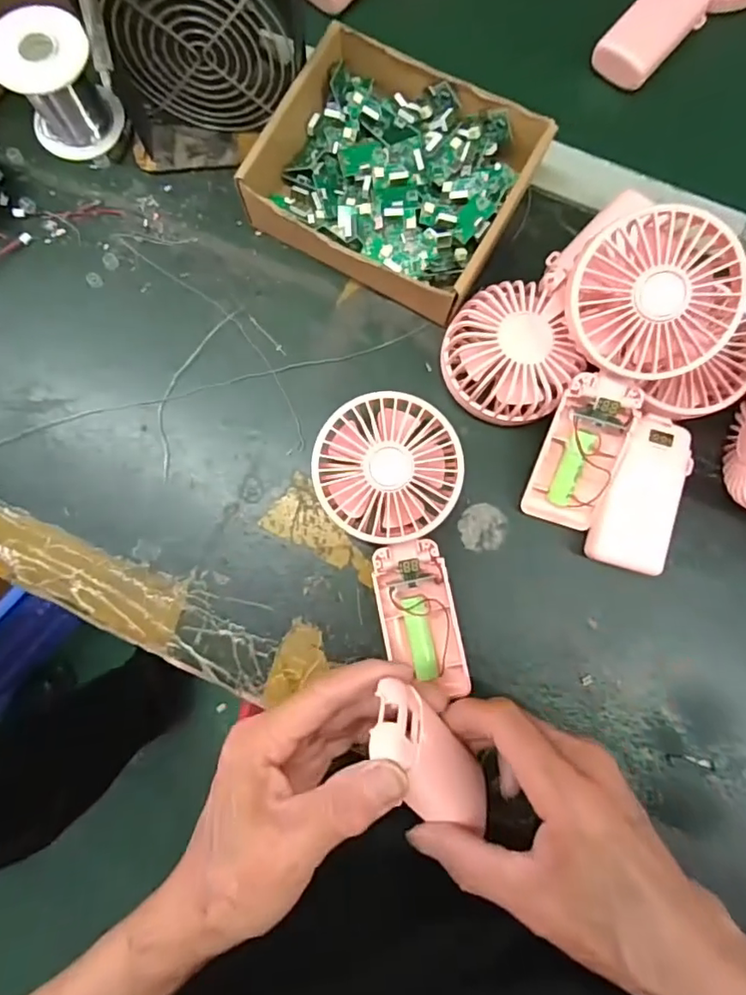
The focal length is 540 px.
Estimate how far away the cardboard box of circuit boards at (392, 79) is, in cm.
37.5
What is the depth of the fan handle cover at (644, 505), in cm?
33.6
